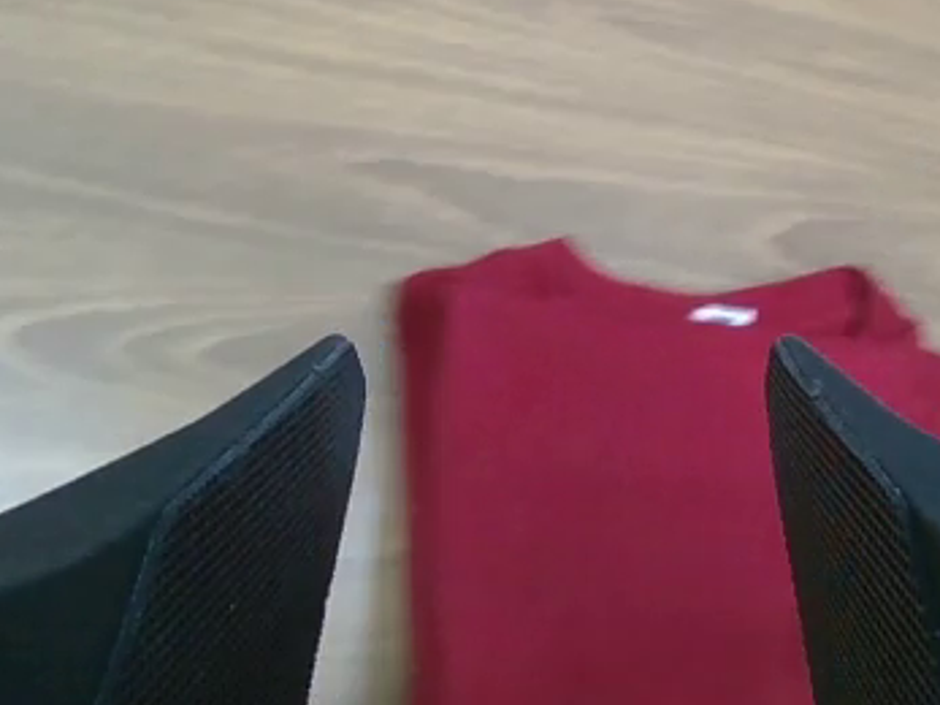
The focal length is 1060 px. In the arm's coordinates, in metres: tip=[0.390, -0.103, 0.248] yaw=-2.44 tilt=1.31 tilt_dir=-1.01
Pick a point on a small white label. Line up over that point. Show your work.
Small white label: at (719, 313)
Spot straight below the gripper: (258, 544)
Offset right in the image: about 0.174 m
Offset up in the image: about 0.100 m
Image right, in the arm's axes = (cos(yaw), sin(yaw)) = (cos(-2.44), sin(-2.44)) = (-0.764, -0.645)
Image up, in the arm's axes = (-sin(yaw), cos(yaw)) = (0.645, -0.764)
Move = offset right * image right + offset up * image up = 0.174 * (-0.764, -0.645) + 0.100 * (0.645, -0.764) = (-0.068, -0.189) m
New position = tip + move = (0.390, -0.103) + (-0.068, -0.189) = (0.322, -0.292) m
Distance to move = sqrt((-0.068)^2 + (-0.189)^2) = 0.201 m
Lined up already (within 0.02 m)? 0.201 >= 0.02, so no
